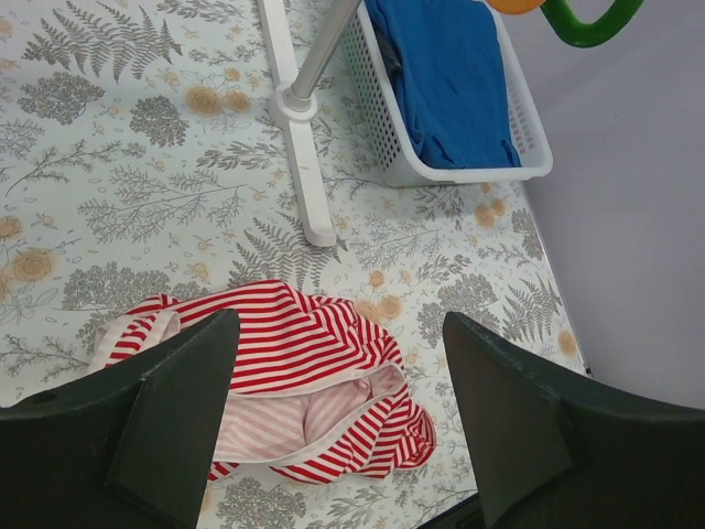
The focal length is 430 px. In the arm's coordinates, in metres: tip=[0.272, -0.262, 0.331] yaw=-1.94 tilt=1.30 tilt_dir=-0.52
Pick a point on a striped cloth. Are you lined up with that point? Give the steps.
Striped cloth: at (320, 407)
Where the gripper would land, going straight down: (180, 393)
Gap right in the image ≈ 0.114 m
Gap up in the image ≈ -0.009 m
Image right, in the arm's axes = (cos(yaw), sin(yaw)) = (cos(-1.94), sin(-1.94)) = (-0.361, -0.933)
Image up, in the arm's axes = (-sin(yaw), cos(yaw)) = (0.933, -0.361)
Move = gap right · image right + gap up · image up = 0.114 · (-0.361, -0.933) + (-0.009) · (0.933, -0.361) = (-0.050, -0.103) m
Target = tip + move = (0.272, -0.262) + (-0.050, -0.103) = (0.222, -0.365) m
Length of the move = √((-0.050)² + (-0.103)²) = 0.114 m
Lined up (within 0.02 m)? 0.114 ≥ 0.02, so no
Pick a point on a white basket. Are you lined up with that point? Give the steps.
White basket: at (402, 171)
Where the gripper would land, going straight down: (180, 393)
Gap right in the image ≈ 0.207 m
Gap up in the image ≈ 0.267 m
Image right, in the arm's axes = (cos(yaw), sin(yaw)) = (cos(-1.94), sin(-1.94)) = (-0.361, -0.933)
Image up, in the arm's axes = (-sin(yaw), cos(yaw)) = (0.933, -0.361)
Move = gap right · image right + gap up · image up = 0.207 · (-0.361, -0.933) + 0.267 · (0.933, -0.361) = (0.174, -0.290) m
Target = tip + move = (0.272, -0.262) + (0.174, -0.290) = (0.446, -0.552) m
Length of the move = √(0.174² + (-0.290)²) = 0.338 m
Lined up (within 0.02 m)? 0.338 ≥ 0.02, so no
